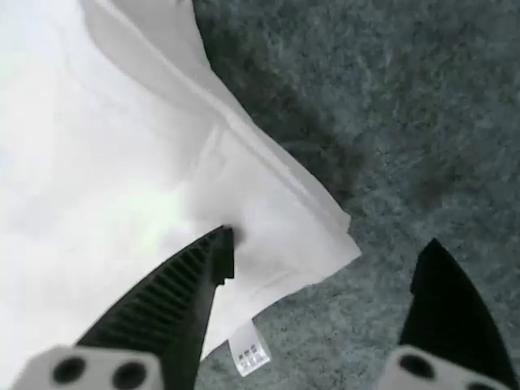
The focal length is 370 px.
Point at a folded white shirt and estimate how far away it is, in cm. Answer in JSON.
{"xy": [97, 162], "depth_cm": 12.9}
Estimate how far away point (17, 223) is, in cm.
14.5
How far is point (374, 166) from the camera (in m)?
0.123
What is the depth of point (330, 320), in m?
0.150
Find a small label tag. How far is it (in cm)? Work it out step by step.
Pixel: (247, 353)
Endpoints: (236, 331), (258, 367)
Size in pixels = √((258 - 236)² + (367 - 331)²) = 42 px
Real size ≈ 1.6 cm
Depth = focal length · real size / size in pixels = 370 · 1.6 / 42 = 14.1 cm
